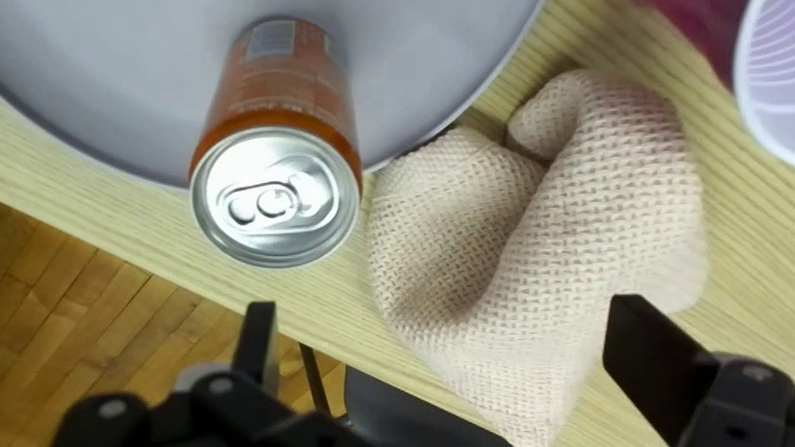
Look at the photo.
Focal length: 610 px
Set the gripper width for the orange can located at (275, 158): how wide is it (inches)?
Approx. 1.9 in

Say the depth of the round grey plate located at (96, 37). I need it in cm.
Approx. 26.2 cm

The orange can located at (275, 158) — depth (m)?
Approx. 0.187 m

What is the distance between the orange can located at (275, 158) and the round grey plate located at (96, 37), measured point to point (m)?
Approx. 0.129 m

